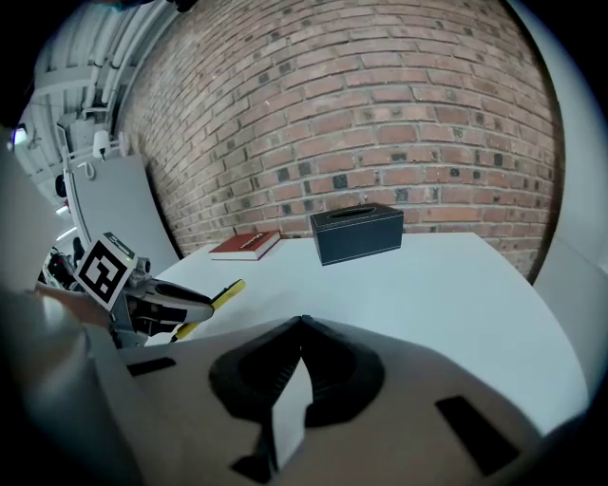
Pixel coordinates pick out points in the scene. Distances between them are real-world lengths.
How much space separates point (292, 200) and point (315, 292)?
1.065 ft

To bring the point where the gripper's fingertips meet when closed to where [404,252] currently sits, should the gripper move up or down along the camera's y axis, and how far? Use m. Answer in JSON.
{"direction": "up", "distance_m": 0.032}

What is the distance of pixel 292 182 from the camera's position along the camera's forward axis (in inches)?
17.34

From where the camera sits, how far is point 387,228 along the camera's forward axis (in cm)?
28.5

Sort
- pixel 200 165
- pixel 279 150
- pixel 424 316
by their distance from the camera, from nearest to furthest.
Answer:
pixel 424 316 < pixel 279 150 < pixel 200 165

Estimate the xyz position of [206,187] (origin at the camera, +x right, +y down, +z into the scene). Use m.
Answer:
(-0.444, -0.260, 0.560)

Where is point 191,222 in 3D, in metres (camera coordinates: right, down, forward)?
(-0.659, -0.126, 0.714)

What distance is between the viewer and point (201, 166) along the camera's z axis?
0.52m

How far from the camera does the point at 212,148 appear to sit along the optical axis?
46.2 centimetres

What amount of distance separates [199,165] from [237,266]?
515 mm

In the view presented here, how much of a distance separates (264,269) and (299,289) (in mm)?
141

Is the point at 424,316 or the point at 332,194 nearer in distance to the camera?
the point at 424,316

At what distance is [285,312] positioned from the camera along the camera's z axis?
0.743 ft

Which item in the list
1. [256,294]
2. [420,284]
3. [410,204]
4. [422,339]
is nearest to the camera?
[422,339]

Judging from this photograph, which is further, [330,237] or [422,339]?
[330,237]

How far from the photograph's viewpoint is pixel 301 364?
0.480ft

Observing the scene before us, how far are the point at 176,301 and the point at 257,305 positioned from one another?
0.14 meters

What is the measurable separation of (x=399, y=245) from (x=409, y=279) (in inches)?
4.40

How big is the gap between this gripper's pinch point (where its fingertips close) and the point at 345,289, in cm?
16.1

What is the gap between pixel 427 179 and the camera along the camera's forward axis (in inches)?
11.90

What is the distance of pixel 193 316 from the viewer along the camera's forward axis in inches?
6.03

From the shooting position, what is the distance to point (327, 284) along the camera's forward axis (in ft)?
0.88

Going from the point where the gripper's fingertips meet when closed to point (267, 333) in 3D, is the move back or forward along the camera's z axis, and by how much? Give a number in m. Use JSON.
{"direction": "back", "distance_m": 0.025}

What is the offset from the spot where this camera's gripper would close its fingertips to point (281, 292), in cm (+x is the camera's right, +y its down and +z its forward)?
(-3.6, 4.4, 16.7)

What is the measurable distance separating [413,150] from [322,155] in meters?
0.25

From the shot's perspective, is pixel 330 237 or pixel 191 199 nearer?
pixel 330 237

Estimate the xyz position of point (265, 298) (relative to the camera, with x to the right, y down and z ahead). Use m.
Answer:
(-0.075, 0.108, 0.269)
